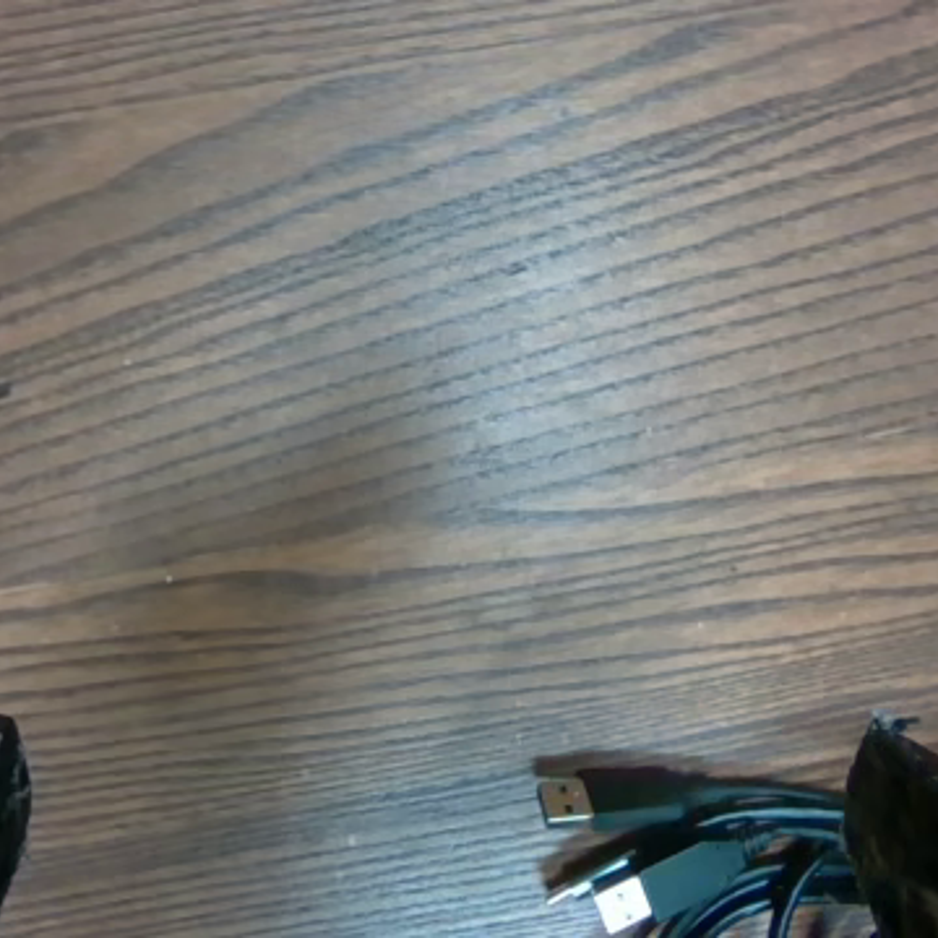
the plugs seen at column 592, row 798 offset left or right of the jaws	right: 0.04 metres
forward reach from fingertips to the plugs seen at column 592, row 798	0.10 metres
